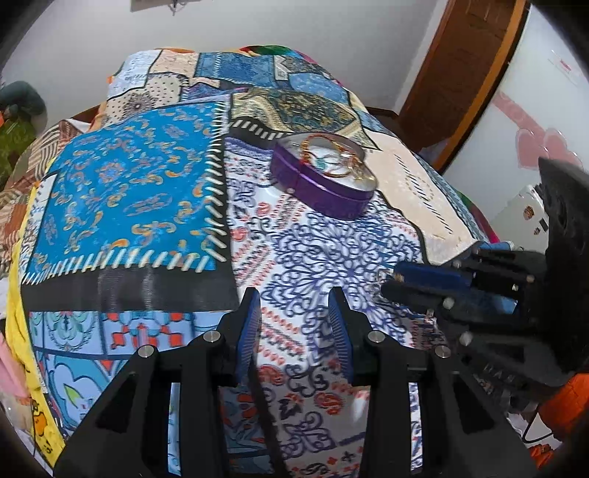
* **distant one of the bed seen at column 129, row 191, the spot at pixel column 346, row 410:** bed seen at column 129, row 191
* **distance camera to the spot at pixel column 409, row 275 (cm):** 14
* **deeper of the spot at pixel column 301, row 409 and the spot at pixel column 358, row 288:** spot at pixel column 358, row 288
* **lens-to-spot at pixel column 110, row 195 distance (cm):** 14
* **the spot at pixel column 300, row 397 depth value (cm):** 11
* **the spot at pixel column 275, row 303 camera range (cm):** 15
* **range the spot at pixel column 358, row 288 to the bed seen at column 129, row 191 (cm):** 20
